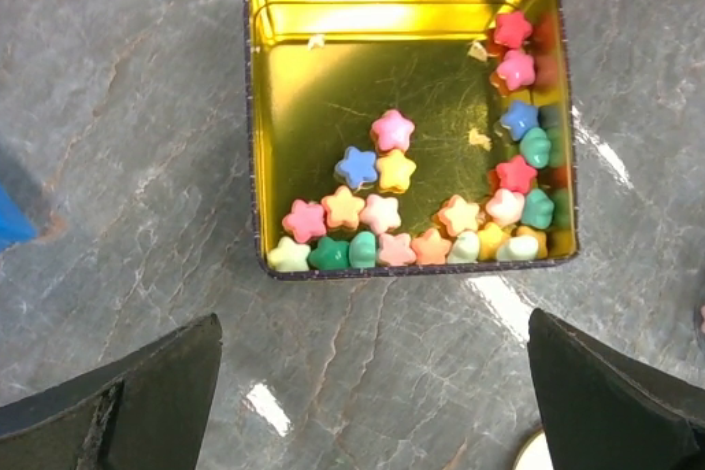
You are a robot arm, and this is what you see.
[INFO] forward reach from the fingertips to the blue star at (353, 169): 15 cm
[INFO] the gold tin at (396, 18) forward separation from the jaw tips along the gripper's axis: 24 cm
